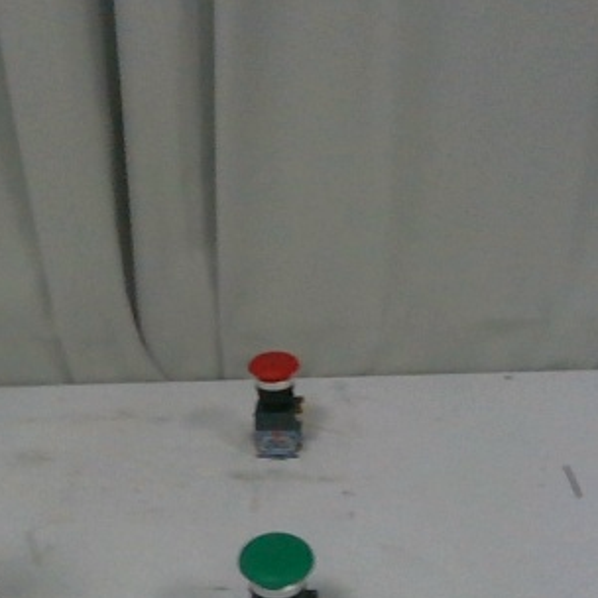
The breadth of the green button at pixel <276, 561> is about 4 cm.
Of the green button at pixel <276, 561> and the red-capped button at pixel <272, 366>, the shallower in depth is the green button.
